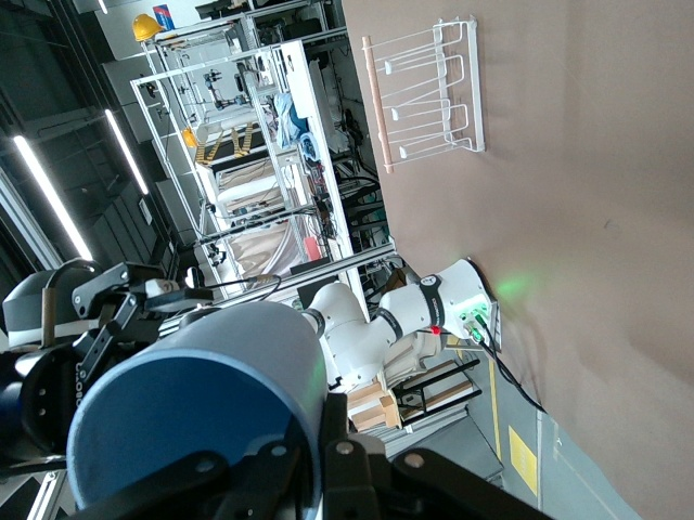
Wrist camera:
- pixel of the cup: (x=207, y=417)
